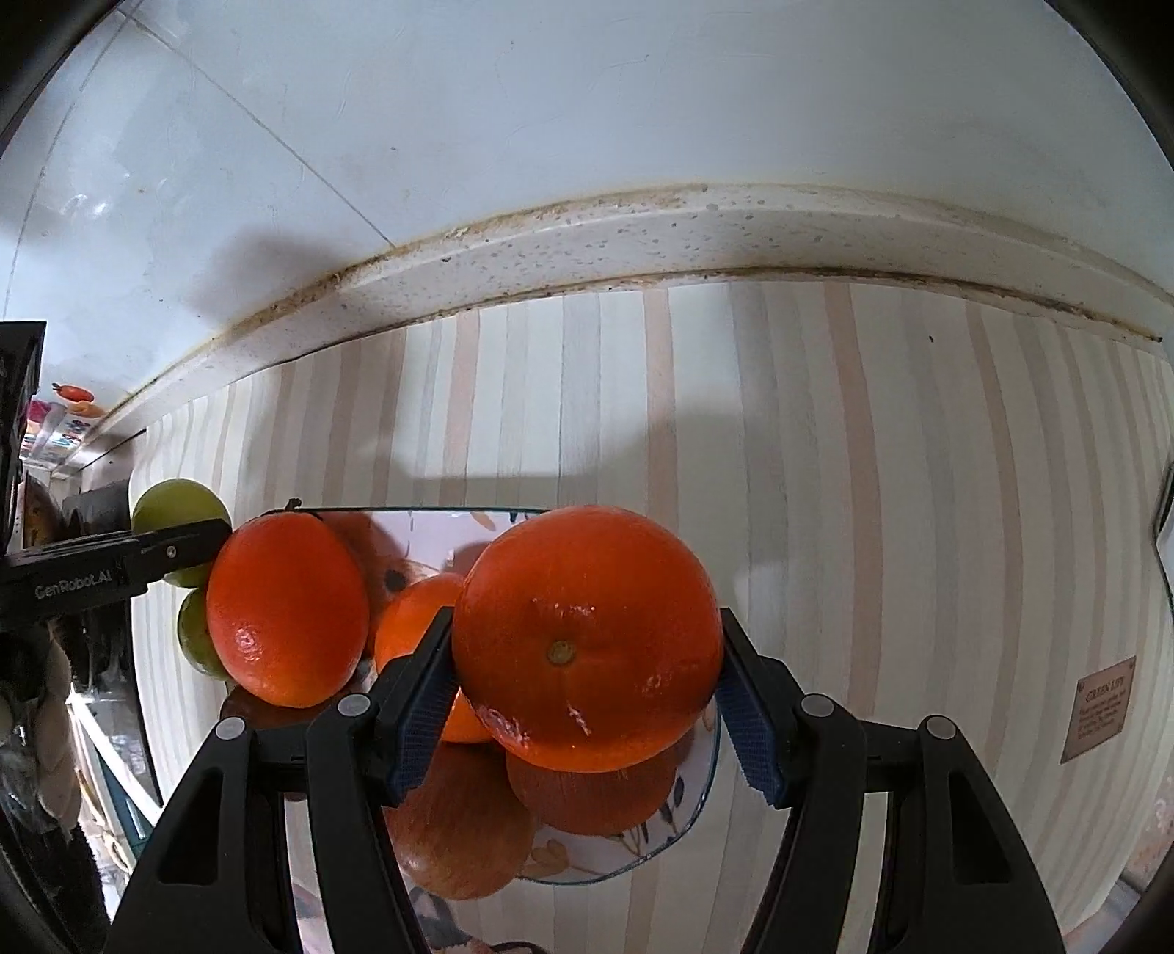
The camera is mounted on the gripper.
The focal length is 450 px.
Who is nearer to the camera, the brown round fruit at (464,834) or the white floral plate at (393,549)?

brown round fruit

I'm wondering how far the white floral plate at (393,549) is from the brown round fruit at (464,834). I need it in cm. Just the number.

12.3

